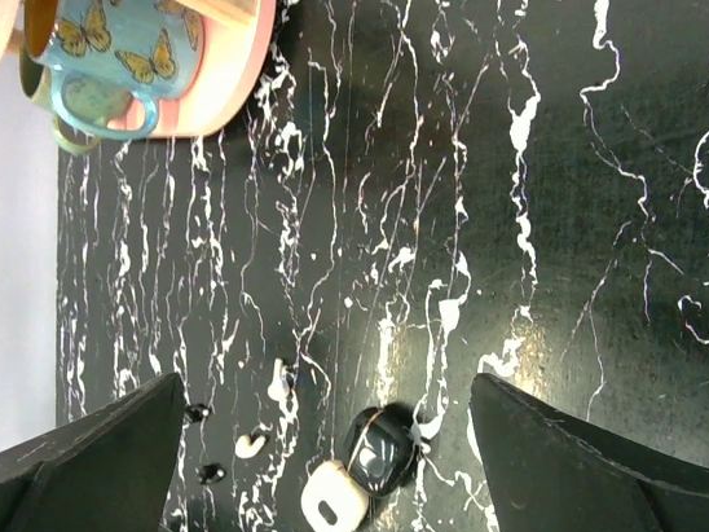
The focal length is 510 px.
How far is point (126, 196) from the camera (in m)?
0.598
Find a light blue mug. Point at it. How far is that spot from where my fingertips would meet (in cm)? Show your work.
Where the fingertips would meet: pixel (322, 382), depth ≈ 14.9 cm
Light blue mug: pixel (140, 45), depth ≈ 38.7 cm
Forward = object depth - fingertip depth = 38.7 - 14.9 = 23.8 cm
Right of the fingertips ≈ -14.3 cm
Down from the fingertips ≈ -22.8 cm
Straight-line distance = √(forward² + right² + down²) = √(23.8² + (-14.3)² + (-22.8)²) = 35.9 cm
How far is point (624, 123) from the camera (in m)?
0.233
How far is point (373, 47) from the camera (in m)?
0.336
